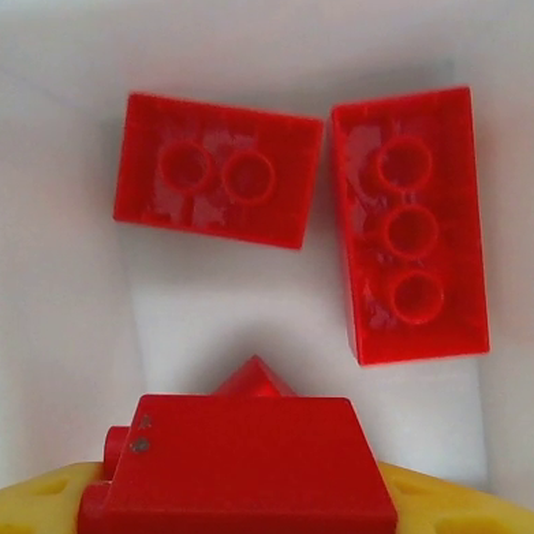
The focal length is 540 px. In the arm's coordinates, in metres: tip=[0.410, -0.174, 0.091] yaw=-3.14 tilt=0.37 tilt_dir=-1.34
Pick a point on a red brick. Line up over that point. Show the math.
Red brick: pixel (242, 514)
Going straight down, the gripper lands at: (228, 495)
Gap right in the picture ≈ 0.004 m
Gap up in the picture ≈ 0.006 m (as if seen from straight overhead; perspective puts the point's pixel below the landing spot)
Picture right, in the arm's axes = (cos(yaw), sin(yaw)) = (cos(-3.14), sin(-3.14)) = (-1.000, -0.002)
Picture up, in the arm's axes = (-sin(yaw), cos(yaw)) = (0.002, -1.000)
Move = gap right * picture right + gap up * picture up = 0.004 * (-1.000, -0.002) + 0.006 * (0.002, -1.000) = (-0.004, -0.006) m
Goal = tip + move = (0.410, -0.174) + (-0.004, -0.006) = (0.406, -0.180) m
Distance to move = sqrt((-0.004)^2 + (-0.006)^2) = 0.007 m
Already lined up (within 0.02 m)? 0.007 < 0.02, so yes
